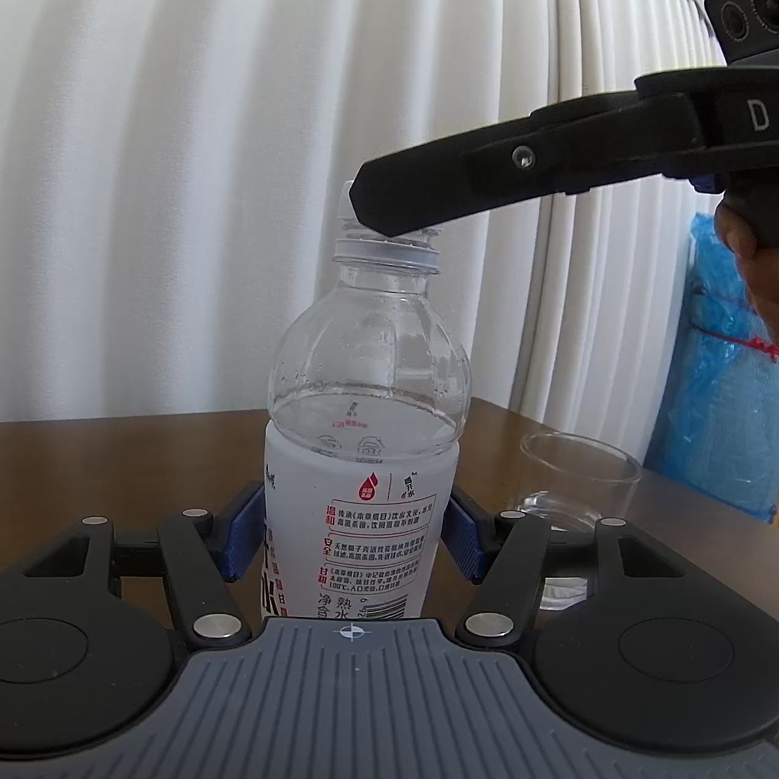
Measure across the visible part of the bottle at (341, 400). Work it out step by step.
Real span ~ 5.5 cm
Edges: (268, 396), (468, 409)
Span in pixels = sqrt((468 - 268)**2 + (409 - 396)**2) = 200 px
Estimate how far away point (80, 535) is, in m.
0.081
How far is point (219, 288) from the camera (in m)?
0.482
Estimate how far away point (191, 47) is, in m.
0.369
